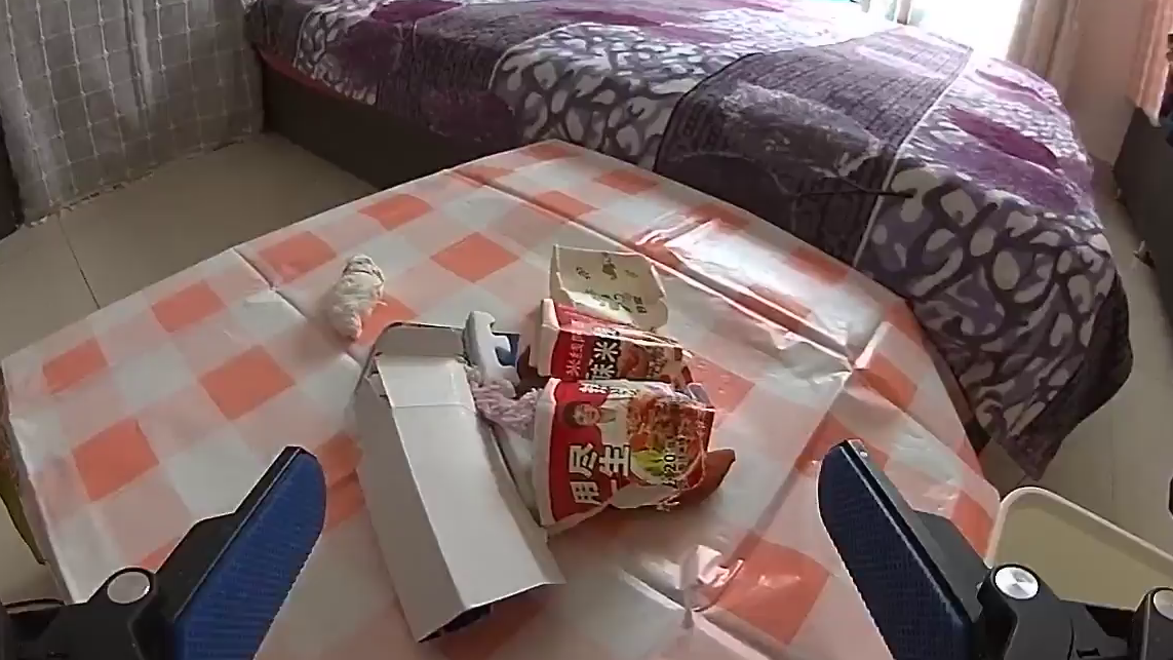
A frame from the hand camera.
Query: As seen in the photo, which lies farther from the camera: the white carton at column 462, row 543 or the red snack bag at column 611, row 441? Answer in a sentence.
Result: Of the white carton at column 462, row 543 and the red snack bag at column 611, row 441, the one with the larger depth is the red snack bag.
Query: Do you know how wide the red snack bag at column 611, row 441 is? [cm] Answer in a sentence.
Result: The width of the red snack bag at column 611, row 441 is 8.0cm.
